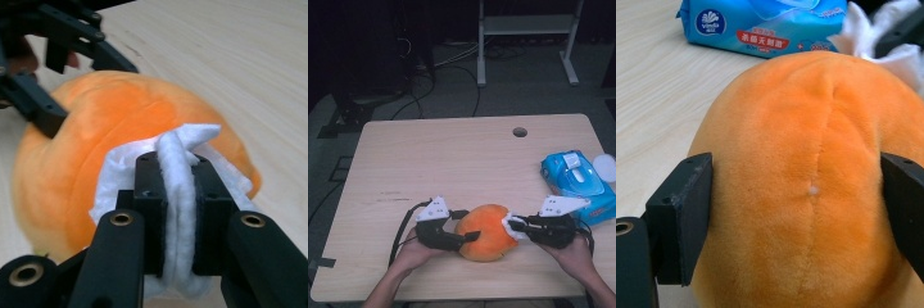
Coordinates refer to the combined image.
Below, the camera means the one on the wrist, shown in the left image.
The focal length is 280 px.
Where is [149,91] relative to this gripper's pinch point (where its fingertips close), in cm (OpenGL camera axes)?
(-0.6, 3.5, -1.4)

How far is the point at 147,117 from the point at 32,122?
80 mm

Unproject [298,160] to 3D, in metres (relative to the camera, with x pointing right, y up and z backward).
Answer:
(0.120, -0.006, -0.237)

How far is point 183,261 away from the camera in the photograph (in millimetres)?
77

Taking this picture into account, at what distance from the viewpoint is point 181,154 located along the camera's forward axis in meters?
0.088

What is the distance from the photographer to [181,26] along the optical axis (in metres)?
0.443

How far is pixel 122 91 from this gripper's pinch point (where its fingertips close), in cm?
4.0

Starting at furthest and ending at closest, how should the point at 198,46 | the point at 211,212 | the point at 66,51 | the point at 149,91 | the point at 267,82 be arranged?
the point at 198,46 > the point at 267,82 > the point at 66,51 > the point at 149,91 > the point at 211,212

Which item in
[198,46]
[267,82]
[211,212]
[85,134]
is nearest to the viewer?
[211,212]

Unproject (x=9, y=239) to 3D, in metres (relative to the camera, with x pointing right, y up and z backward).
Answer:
(-0.104, -0.061, -0.195)

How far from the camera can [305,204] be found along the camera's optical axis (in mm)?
208

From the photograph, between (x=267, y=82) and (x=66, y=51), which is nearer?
(x=66, y=51)

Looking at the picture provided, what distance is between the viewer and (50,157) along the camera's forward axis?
0.363 feet

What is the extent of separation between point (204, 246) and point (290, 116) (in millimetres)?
243

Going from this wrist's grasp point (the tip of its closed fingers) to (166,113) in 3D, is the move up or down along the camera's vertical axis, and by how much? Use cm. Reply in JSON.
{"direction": "up", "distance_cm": 2.3}

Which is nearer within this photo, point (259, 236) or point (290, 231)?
point (259, 236)

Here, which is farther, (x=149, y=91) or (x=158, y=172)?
(x=149, y=91)

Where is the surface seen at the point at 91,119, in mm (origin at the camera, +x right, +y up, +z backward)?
(-25, 14, -111)

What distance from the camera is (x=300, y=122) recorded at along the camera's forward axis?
271 millimetres

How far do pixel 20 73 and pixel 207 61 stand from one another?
0.263 m

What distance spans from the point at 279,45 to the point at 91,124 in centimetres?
36.0

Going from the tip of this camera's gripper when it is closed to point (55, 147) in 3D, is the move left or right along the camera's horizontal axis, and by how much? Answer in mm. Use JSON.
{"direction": "left", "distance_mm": 45}

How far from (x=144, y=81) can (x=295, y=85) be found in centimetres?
24.1

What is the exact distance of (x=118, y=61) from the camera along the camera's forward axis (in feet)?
0.630

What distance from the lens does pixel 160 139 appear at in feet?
0.309

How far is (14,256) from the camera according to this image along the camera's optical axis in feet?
0.612

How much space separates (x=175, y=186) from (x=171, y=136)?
0.80 inches
